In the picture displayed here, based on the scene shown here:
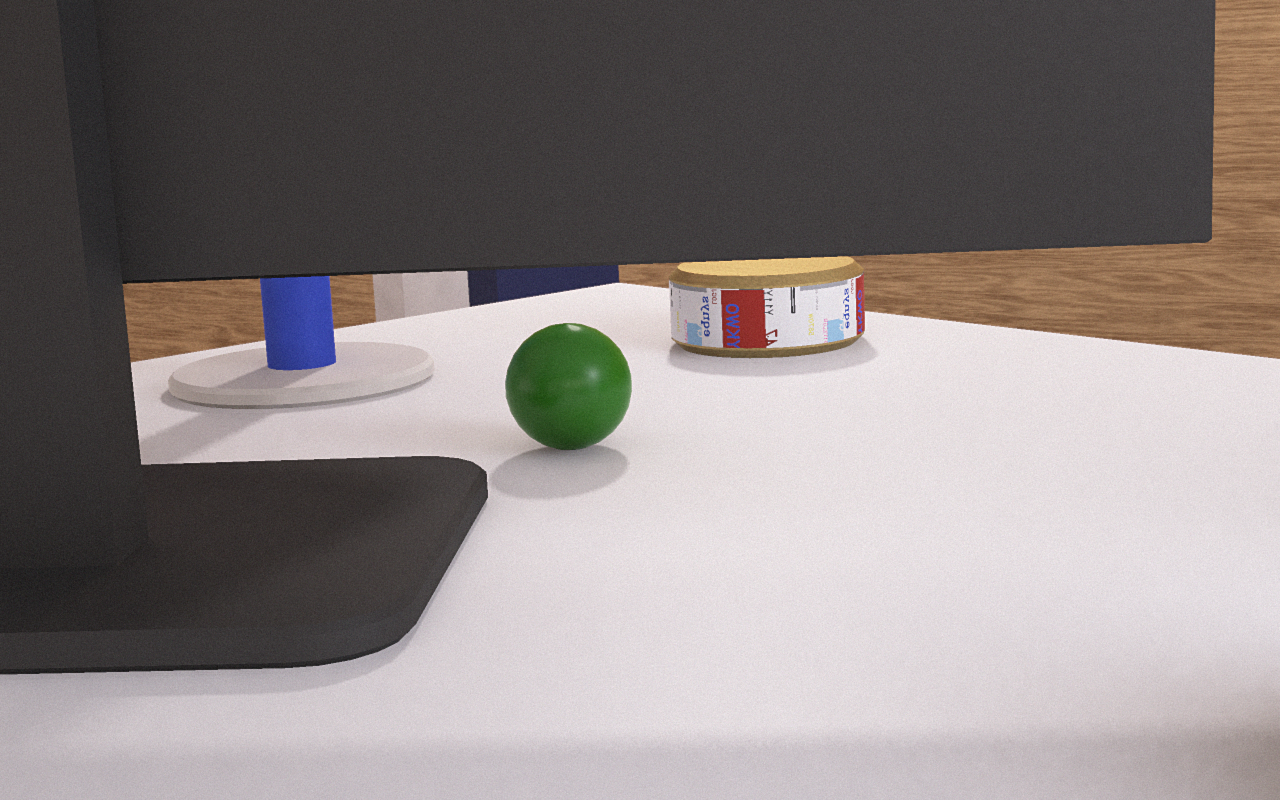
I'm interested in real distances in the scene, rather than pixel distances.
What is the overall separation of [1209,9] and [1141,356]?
0.302m

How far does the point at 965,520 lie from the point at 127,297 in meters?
4.381

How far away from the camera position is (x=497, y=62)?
0.467 meters

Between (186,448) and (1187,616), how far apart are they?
1.207ft

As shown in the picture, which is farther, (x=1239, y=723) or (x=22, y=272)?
(x=22, y=272)

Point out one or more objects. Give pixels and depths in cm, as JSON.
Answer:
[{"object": "can", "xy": [767, 306], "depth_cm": 76.5}]

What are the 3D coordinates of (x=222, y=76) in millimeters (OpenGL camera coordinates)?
(-107, 83, -472)

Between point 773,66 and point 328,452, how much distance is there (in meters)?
0.246

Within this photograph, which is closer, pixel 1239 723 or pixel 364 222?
pixel 1239 723

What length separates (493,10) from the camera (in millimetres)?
464

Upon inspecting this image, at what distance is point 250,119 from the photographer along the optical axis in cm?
47.4

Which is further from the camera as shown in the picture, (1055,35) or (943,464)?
(943,464)

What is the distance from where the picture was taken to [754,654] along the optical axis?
1.358 ft

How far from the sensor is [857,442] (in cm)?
61.4

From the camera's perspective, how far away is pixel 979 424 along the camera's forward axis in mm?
631

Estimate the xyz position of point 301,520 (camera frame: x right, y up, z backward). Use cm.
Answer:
(-9.4, -3.3, -50.9)

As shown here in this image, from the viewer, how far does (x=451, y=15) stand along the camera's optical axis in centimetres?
46.5

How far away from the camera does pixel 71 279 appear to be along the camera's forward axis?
458mm
